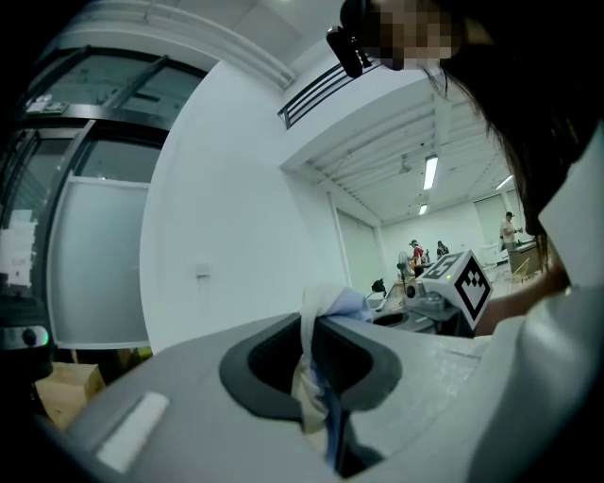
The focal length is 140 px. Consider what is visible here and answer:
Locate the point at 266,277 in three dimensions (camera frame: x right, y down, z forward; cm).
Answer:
(-27.8, 27.5, 107.0)

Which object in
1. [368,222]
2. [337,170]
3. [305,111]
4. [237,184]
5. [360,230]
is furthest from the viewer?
[368,222]

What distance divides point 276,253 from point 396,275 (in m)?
4.79

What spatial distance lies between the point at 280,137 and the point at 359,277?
9.210 ft

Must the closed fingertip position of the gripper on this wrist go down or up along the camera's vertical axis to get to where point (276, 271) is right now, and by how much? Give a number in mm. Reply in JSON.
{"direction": "down", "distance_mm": 185}

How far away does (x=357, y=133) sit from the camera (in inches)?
54.02

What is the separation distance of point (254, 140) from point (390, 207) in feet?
12.95

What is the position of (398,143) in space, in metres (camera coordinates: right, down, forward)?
(1.307, -1.345, 1.474)

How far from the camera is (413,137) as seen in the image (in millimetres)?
1319

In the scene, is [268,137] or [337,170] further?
[337,170]

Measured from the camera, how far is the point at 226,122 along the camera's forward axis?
3.413ft

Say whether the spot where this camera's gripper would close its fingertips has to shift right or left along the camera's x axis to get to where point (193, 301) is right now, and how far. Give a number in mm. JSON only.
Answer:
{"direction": "left", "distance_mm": 626}

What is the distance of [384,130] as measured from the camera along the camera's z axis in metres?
1.29

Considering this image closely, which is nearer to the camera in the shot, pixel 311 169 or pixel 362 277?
pixel 311 169

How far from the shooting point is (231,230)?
3.098ft

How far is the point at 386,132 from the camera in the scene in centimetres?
132.0

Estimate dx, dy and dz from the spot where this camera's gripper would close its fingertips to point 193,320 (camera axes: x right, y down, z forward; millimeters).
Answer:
(-620, 386, 518)

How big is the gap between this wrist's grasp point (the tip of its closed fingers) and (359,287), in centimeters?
298.2

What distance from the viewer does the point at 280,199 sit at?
1.40m

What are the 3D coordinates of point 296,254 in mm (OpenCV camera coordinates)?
(-54, 114, 1388)

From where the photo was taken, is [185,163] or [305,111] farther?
[305,111]

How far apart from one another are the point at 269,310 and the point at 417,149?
109.44 inches

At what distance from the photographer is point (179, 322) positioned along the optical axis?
1.862ft

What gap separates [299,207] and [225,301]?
121.5 centimetres

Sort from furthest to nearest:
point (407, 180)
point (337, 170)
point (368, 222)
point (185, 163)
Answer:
1. point (368, 222)
2. point (407, 180)
3. point (337, 170)
4. point (185, 163)

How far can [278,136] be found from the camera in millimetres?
1626

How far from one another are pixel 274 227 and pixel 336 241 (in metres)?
1.16
